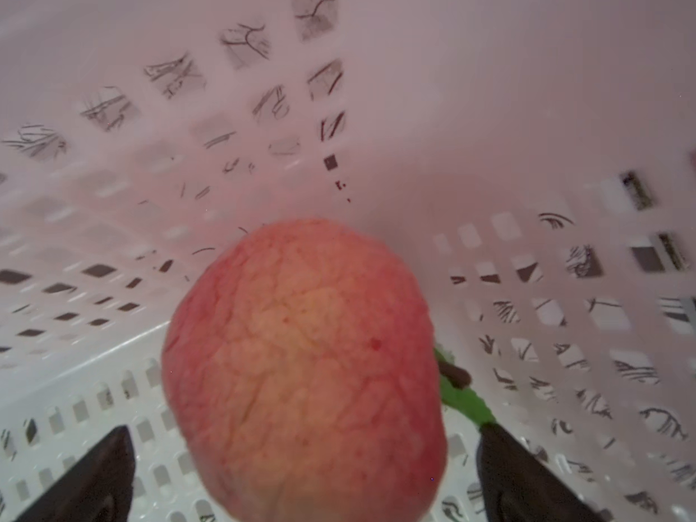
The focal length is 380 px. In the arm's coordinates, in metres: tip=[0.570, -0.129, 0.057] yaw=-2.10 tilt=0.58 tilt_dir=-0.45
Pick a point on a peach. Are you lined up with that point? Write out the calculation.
Peach: pixel (303, 387)
Where the gripper would land: (306, 449)
Gap right in the picture ≈ 0.002 m
Gap up in the picture ≈ 0.021 m
Picture right, in the arm's axes = (cos(yaw), sin(yaw)) = (cos(-2.10), sin(-2.10)) = (-0.505, -0.863)
Picture up, in the arm's axes = (-sin(yaw), cos(yaw)) = (0.863, -0.505)
Move = gap right * picture right + gap up * picture up = 0.002 * (-0.505, -0.863) + 0.021 * (0.863, -0.505) = (0.017, -0.012) m
Target = tip + move = (0.570, -0.129) + (0.017, -0.012) = (0.587, -0.141) m
Distance to move = sqrt(0.017^2 + (-0.012)^2) = 0.021 m
Lined up (within 0.02 m)? 0.021 >= 0.02, so no
